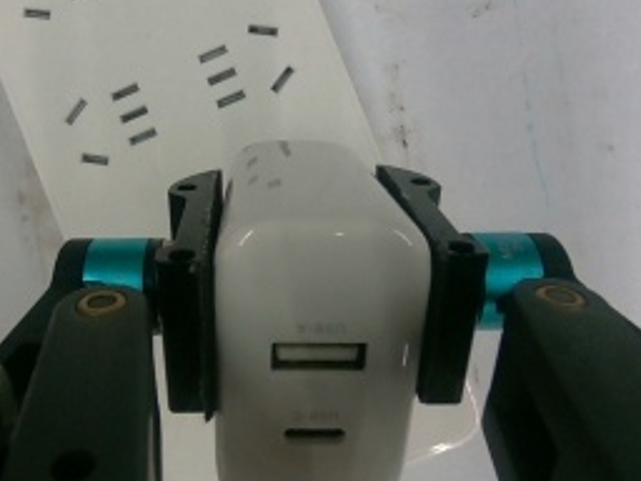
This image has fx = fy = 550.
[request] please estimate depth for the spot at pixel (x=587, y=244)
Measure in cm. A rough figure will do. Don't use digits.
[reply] eighteen centimetres
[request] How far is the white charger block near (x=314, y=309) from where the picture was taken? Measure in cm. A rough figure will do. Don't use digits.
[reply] eight centimetres
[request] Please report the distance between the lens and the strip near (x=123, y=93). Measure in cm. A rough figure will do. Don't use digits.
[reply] fourteen centimetres
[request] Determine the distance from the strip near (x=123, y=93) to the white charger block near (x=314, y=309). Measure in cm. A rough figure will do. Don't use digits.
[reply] nine centimetres
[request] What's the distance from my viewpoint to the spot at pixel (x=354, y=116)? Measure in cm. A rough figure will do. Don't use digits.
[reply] fourteen centimetres
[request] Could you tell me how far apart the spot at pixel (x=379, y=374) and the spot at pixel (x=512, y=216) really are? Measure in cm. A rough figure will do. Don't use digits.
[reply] ten centimetres
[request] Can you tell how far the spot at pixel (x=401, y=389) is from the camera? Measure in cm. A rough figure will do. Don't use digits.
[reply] nine centimetres
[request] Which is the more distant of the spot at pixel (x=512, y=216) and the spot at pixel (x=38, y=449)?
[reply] the spot at pixel (x=512, y=216)
